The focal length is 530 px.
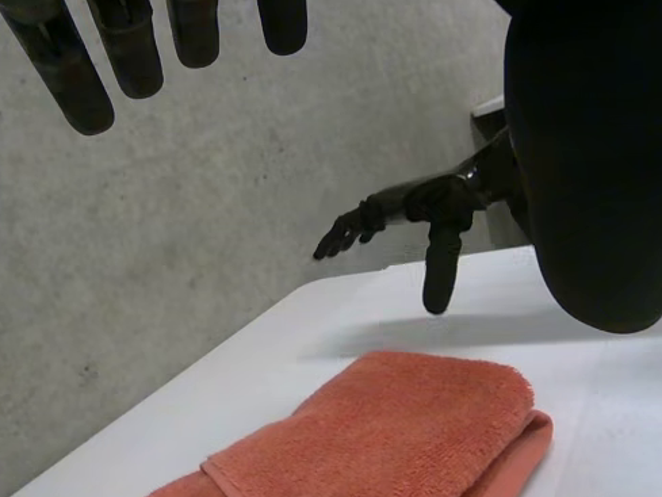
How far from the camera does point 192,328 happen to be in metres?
0.781

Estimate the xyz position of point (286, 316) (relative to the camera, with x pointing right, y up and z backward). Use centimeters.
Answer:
(-7.1, -10.6, -82.9)

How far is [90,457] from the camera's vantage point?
1.915ft

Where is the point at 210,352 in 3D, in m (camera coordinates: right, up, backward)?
(-0.183, -0.158, -0.794)

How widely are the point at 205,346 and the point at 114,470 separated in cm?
27.9

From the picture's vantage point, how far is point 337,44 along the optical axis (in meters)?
1.181

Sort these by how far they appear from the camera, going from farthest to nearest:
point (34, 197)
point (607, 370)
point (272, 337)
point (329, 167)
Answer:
point (329, 167) → point (272, 337) → point (34, 197) → point (607, 370)

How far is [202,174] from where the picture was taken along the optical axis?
837 millimetres

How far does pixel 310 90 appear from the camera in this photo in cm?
108.4

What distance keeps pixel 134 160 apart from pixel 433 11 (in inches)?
46.78

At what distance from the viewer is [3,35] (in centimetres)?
62.3

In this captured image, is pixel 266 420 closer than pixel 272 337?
Yes

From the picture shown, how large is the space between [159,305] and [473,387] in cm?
49.9

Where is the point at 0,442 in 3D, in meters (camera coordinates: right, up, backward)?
(-0.365, -0.215, -0.562)

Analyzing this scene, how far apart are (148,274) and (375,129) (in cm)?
70.6

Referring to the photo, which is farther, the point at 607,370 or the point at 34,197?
the point at 34,197

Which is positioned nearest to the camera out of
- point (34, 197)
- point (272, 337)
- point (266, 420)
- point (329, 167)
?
point (266, 420)

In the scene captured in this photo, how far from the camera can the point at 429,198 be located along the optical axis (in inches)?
17.67

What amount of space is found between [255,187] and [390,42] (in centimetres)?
67.4

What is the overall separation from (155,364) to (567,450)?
21.56 inches

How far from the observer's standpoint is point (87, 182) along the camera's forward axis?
68.4 cm

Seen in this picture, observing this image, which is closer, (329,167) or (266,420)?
(266,420)

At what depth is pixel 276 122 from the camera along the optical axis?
0.990m
